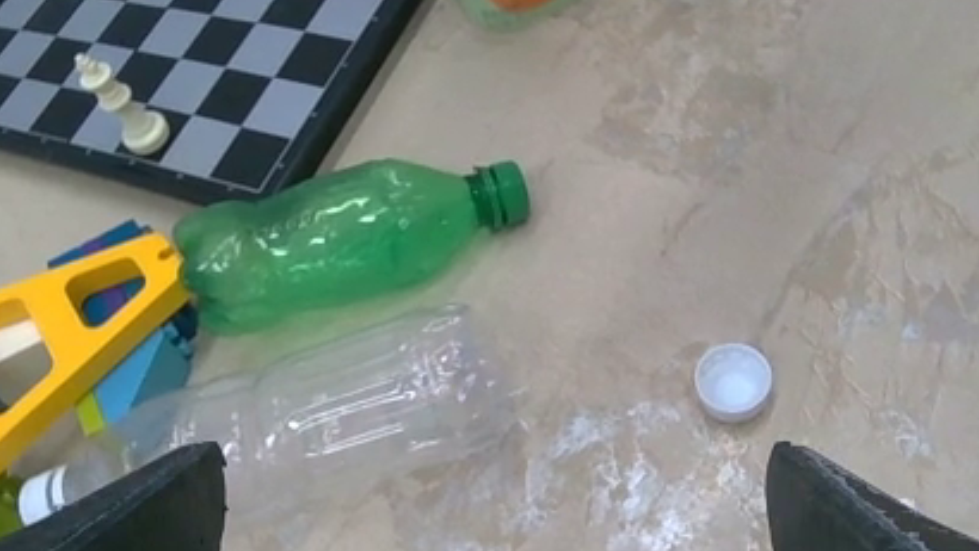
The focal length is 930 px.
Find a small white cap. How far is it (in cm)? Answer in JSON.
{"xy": [731, 378], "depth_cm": 38.7}
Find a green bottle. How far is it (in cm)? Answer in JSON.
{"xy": [354, 234], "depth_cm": 41.5}
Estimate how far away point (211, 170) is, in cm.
49.4
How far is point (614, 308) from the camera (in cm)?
42.5
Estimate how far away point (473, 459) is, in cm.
40.3
